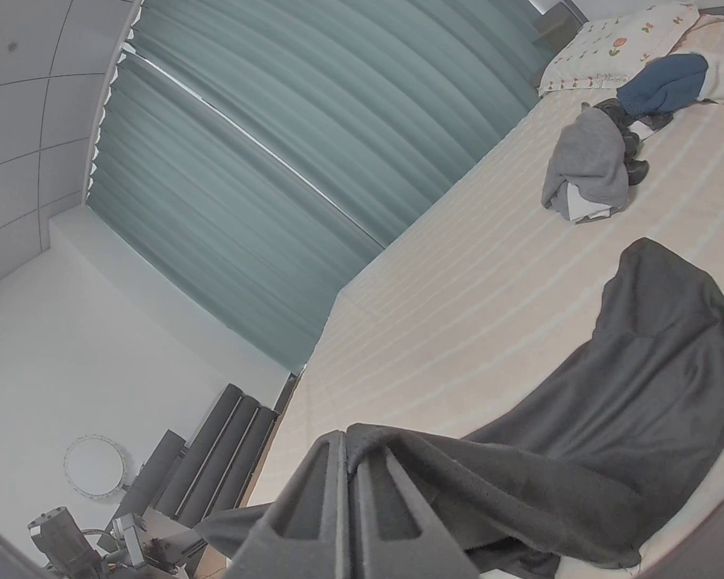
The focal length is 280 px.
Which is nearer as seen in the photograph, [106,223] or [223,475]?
[223,475]

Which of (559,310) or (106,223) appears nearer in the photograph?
(559,310)

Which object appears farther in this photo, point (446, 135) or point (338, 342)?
point (446, 135)

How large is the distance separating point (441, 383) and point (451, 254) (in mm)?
444

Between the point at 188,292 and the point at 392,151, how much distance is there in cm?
221.0

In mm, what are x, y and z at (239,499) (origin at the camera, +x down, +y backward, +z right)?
(1605, -1668, -906)

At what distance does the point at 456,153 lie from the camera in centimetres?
146.5

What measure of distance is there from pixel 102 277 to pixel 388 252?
248.1cm

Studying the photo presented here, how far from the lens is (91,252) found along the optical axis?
6.056 feet

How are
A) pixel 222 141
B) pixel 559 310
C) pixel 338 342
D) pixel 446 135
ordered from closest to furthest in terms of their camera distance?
1. pixel 559 310
2. pixel 338 342
3. pixel 446 135
4. pixel 222 141

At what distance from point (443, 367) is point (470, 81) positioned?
1527 millimetres

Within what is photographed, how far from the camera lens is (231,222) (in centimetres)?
190.9

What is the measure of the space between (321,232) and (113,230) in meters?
2.224

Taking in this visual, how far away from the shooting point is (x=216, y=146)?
1.606 m

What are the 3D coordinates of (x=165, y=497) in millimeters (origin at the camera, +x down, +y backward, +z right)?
(1437, -1328, -1319)

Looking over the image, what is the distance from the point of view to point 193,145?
63.48 inches

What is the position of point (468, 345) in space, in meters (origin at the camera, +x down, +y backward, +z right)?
(0.105, -0.503, 0.202)

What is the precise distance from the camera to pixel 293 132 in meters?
1.518

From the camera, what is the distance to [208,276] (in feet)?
7.293

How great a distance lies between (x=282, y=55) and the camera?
127.0 cm

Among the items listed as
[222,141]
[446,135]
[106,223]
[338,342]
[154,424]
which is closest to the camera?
[338,342]

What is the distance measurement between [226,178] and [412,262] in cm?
149.4

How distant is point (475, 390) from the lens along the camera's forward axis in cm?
41.7
